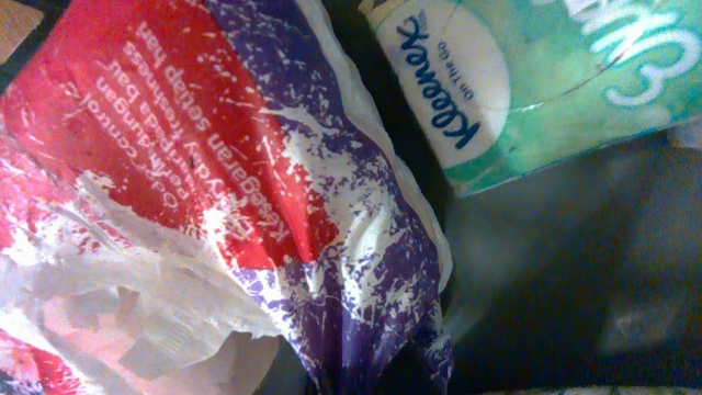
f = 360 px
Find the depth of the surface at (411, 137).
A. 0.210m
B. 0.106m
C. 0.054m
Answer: B.
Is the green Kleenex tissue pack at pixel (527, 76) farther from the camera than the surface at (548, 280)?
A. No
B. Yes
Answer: A.
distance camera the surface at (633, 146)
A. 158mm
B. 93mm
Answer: B.
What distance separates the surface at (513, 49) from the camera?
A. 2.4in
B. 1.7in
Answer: A.
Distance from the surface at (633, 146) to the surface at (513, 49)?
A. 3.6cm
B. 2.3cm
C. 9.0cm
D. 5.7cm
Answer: D.
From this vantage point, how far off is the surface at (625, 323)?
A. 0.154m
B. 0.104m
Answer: B.
